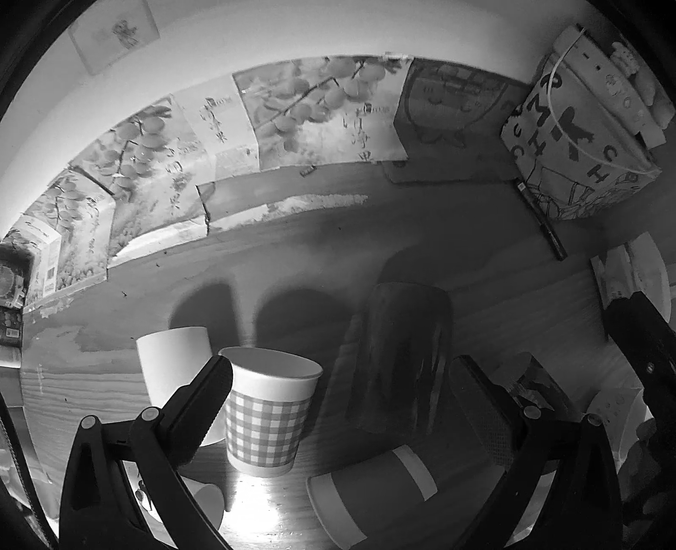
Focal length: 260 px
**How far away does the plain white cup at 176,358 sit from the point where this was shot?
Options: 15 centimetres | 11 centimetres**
15 centimetres

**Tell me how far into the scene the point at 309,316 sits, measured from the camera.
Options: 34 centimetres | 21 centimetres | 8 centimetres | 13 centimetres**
21 centimetres

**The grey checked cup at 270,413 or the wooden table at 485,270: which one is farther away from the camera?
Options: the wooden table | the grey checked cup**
the wooden table

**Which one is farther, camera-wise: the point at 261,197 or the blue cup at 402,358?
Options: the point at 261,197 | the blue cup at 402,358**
the point at 261,197

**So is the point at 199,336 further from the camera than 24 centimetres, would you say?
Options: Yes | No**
No

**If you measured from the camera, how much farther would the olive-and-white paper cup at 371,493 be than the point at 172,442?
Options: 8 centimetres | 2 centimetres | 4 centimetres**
8 centimetres

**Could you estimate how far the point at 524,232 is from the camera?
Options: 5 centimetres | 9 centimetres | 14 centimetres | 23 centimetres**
23 centimetres

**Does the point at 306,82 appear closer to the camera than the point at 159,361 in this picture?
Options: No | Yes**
No

